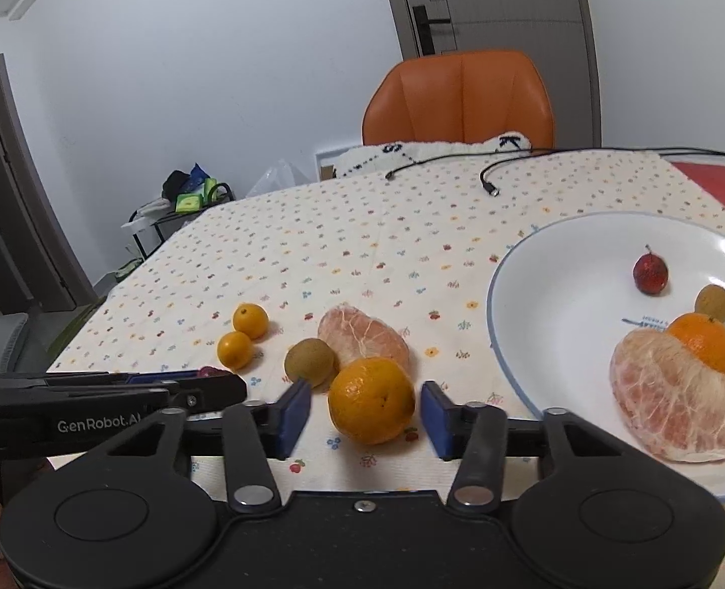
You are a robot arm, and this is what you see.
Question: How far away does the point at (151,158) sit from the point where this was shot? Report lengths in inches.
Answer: 71.7 inches

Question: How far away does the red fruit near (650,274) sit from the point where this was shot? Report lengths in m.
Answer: 0.182 meters

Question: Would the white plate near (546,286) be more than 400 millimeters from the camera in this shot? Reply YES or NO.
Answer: NO

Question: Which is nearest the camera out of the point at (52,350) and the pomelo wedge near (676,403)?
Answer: the pomelo wedge near (676,403)

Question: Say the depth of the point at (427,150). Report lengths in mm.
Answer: 802 millimeters

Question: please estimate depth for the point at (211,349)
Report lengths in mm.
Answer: 258 millimeters

